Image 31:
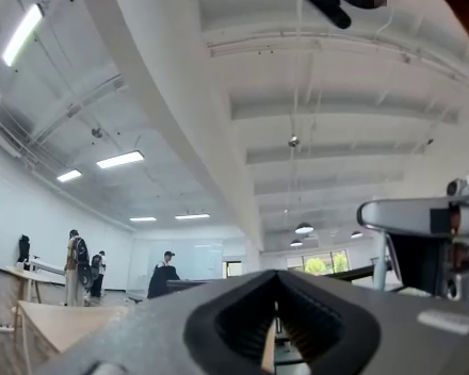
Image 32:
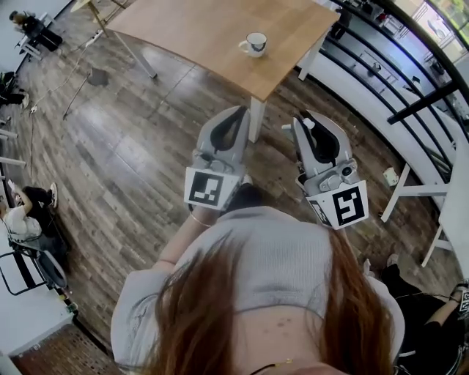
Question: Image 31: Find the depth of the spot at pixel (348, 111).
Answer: 2.12 m

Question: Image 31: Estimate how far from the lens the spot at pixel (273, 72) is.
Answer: 1.93 m

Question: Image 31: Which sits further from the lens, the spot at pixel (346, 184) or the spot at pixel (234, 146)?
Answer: the spot at pixel (346, 184)

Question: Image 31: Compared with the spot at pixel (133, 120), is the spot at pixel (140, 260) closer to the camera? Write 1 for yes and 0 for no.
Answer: 0

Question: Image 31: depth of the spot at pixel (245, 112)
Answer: 2.51 m

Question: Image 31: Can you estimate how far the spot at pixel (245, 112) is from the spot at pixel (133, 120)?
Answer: 2.13 m

